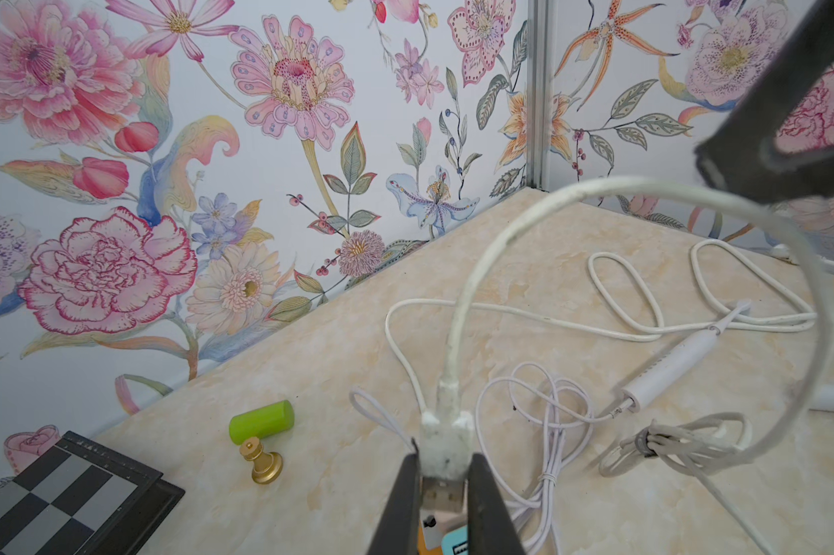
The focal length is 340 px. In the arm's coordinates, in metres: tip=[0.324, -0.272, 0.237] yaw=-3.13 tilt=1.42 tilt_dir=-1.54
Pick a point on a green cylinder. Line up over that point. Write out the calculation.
Green cylinder: at (269, 420)
Where the gripper would land: (447, 474)
Error right in the picture ~ -0.216 m
Error up in the picture ~ 0.168 m
Picture right, in the arm's axes = (cos(yaw), sin(yaw)) = (cos(-3.13), sin(-3.13)) = (-1.000, -0.012)
Picture up, in the arm's axes = (-sin(yaw), cos(yaw)) = (0.012, -1.000)
Move = error right * picture right + error up * picture up = -0.216 * (-1.000, -0.012) + 0.168 * (0.012, -1.000) = (0.218, -0.165) m
New position = tip + move = (0.324, -0.272) + (0.218, -0.165) = (0.542, -0.437) m
Length of the move = sqrt(0.218**2 + (-0.165)**2) = 0.273 m
Lined up before the move (within 0.02 m)? 0.273 >= 0.02, so no
